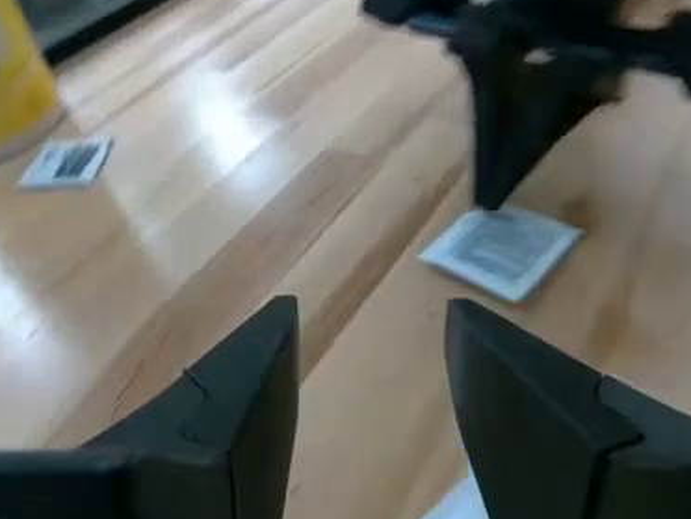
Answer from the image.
the white printed packet at 498,248 side relative to gripper (left/right) - Right.
remaining gripper advance to the white printed packet at 498,248 - 16 cm.
